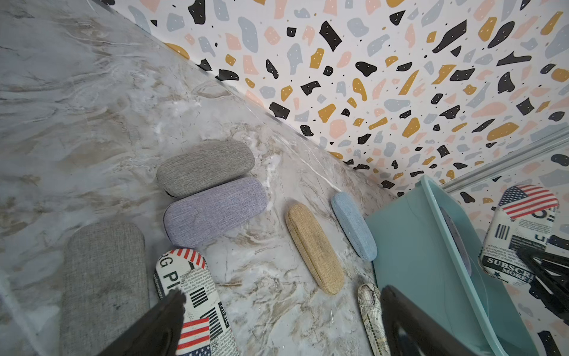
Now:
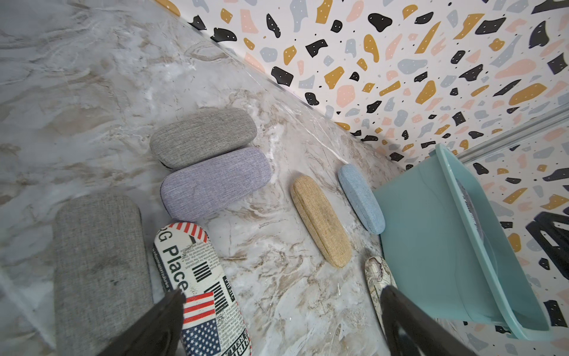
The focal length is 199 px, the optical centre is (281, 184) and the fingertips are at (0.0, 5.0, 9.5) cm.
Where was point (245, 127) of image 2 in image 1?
[244, 158]
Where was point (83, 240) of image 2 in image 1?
[91, 266]
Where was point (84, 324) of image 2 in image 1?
[86, 348]
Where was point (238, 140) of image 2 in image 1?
[237, 171]
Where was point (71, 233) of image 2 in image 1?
[81, 258]
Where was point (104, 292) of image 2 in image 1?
[107, 316]
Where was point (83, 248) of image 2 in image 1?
[91, 273]
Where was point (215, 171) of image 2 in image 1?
[215, 200]
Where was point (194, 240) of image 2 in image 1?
[193, 266]
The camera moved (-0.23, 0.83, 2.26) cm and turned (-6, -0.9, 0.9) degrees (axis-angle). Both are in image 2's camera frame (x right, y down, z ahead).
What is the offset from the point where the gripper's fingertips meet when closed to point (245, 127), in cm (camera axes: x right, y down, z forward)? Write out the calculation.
In image 1: (244, 158)
Lens distortion: small, but non-square pixels can throw off triangulation
Depth by eye: about 31.7 cm
Right of the camera: about -5.6 cm
Down from the camera: about -8.6 cm
From the fingertips = (right, down, depth) - fingertips = (-5.6, -8.6, 31.7) - (0.0, 5.0, 9.5) = (-5.6, -13.6, 22.2) cm
Would the fingertips close on that exact spot? no
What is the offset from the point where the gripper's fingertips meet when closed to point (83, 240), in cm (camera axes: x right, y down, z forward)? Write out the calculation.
In image 1: (91, 266)
Lens distortion: small
Corrected for the turn = (91, 266) rotated by (6, 0.9, -0.9) degrees = (105, 244)
Disparity in x = 105 - 83 = 22 px
Pixels from centre = 105 - 281 = -176 px
Depth = (focal length * move right - pixels from centre * move ahead) / disparity = (199 * (-0.23) - (-176) * 2.26) / 22 = (-45.77 - (-397.76)) / 22 = 351.99 / 22 = 16.0 cm
Right of the camera: about -15.9 cm
Down from the camera: about 4.1 cm
From the fingertips = (right, down, depth) - fingertips = (-15.9, 4.1, 16.0) - (0.0, 5.0, 9.5) = (-15.9, -0.9, 6.5) cm
Would the fingertips close on that exact spot? no
